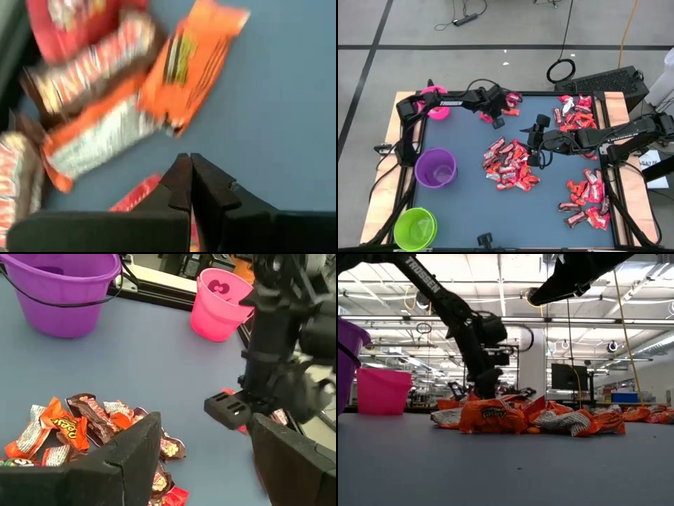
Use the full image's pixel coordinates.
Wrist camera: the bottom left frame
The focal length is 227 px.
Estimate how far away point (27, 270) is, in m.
0.266
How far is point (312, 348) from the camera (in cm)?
23.7
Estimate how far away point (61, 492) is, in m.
0.035
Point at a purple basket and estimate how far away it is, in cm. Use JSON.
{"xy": [62, 289], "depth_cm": 29.8}
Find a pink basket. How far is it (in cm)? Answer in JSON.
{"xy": [221, 303], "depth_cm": 45.8}
